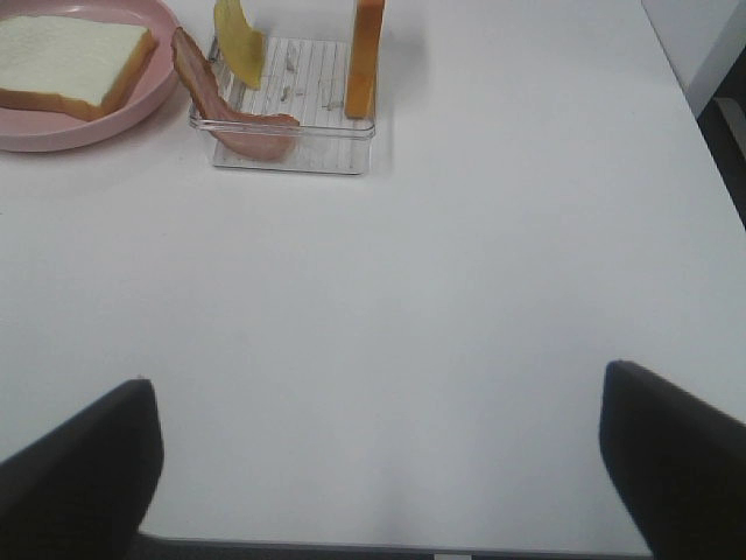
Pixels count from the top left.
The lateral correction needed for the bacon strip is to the left.
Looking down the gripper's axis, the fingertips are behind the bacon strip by 34 cm.
